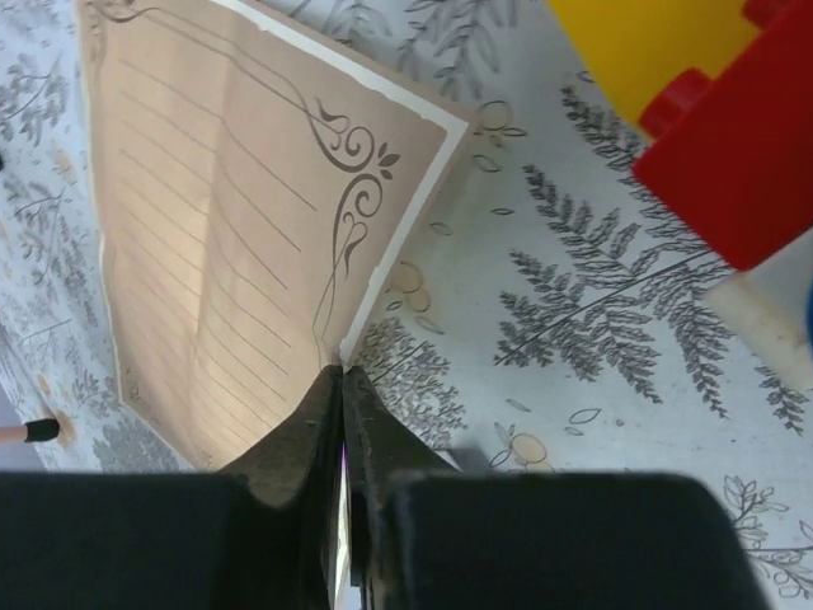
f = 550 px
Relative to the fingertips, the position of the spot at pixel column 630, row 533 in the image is lower.
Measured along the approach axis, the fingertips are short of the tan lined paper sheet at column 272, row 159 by 6.3 cm.
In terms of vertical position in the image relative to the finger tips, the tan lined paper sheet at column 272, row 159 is further up.
